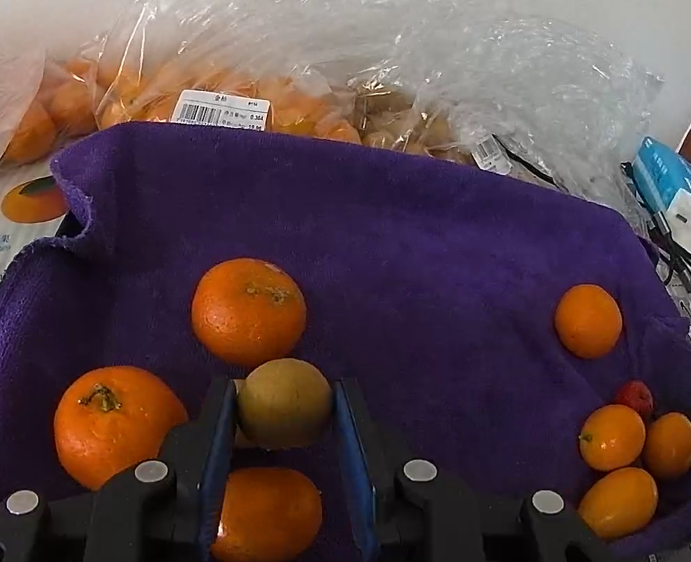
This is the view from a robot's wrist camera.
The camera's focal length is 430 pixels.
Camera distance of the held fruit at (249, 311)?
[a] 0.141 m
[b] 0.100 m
a
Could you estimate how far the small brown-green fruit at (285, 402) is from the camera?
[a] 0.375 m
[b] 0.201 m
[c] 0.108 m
c
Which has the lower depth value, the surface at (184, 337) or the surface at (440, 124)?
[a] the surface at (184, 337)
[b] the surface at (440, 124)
a
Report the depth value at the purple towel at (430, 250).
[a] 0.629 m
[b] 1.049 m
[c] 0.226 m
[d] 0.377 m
c
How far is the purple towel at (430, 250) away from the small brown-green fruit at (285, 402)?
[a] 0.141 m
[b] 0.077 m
a
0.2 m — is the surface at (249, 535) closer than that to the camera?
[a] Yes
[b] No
a
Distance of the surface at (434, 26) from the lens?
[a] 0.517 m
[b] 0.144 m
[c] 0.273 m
c
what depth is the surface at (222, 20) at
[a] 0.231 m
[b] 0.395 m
a
